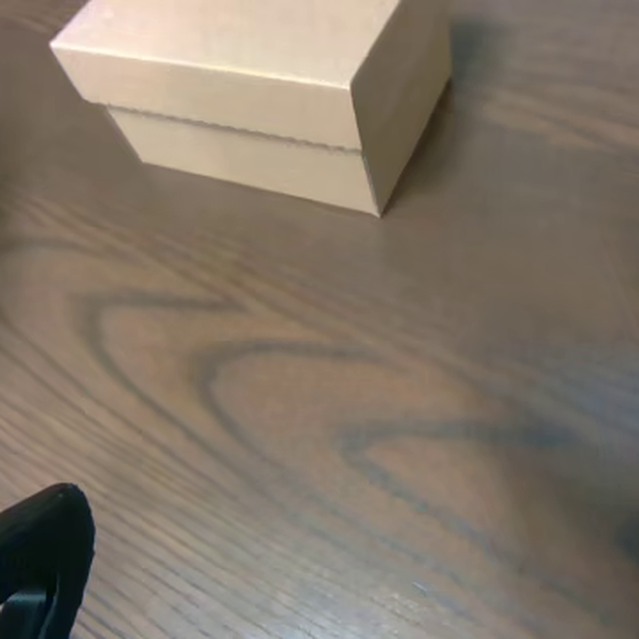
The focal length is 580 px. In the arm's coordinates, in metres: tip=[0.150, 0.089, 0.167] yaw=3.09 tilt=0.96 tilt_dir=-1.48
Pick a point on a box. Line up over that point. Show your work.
Box: pixel (268, 94)
Where the gripper would land: (443, 602)
Gap right in the picture: about -0.069 m
Gap up in the picture: about 0.223 m
Picture right, in the arm's axes = (cos(yaw), sin(yaw)) = (cos(3.09), sin(3.09)) = (-0.999, 0.052)
Picture up, in the arm's axes = (-sin(yaw), cos(yaw)) = (-0.052, -0.999)
Move = gap right * picture right + gap up * picture up = -0.069 * (-0.999, 0.052) + 0.223 * (-0.052, -0.999) = (0.057, -0.226) m
Target = tip + move = (0.150, 0.089) + (0.057, -0.226) = (0.207, -0.137) m
Distance to move = sqrt(0.057^2 + (-0.226)^2) = 0.233 m
Lined up already (within 0.02 m)? 0.233 >= 0.02, so no
